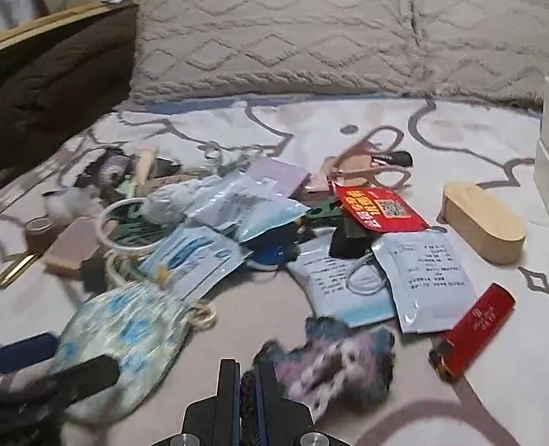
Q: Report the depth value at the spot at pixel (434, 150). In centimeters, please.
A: The distance from the camera to the spot at pixel (434, 150) is 40.8 cm.
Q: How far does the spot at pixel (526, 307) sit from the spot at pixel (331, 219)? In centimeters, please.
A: The actual distance between the spot at pixel (331, 219) and the spot at pixel (526, 307) is close to 17.1 cm.
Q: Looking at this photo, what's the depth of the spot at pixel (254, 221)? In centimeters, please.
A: From the lens, the spot at pixel (254, 221) is about 29.1 cm away.
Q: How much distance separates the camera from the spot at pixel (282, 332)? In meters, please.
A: The distance from the camera to the spot at pixel (282, 332) is 0.226 m.
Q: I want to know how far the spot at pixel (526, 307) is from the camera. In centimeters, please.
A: The spot at pixel (526, 307) has a depth from the camera of 20.8 cm.
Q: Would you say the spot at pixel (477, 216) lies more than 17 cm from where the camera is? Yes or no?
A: Yes.
